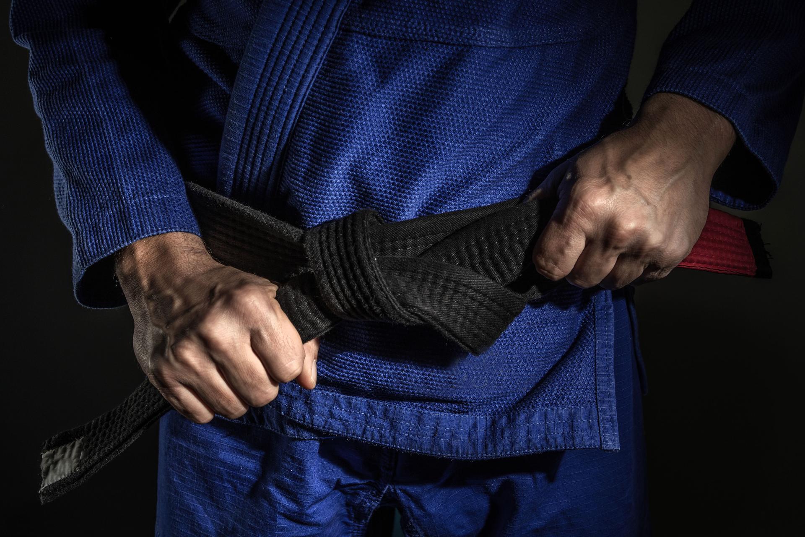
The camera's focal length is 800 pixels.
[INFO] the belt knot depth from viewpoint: 20.0 inches
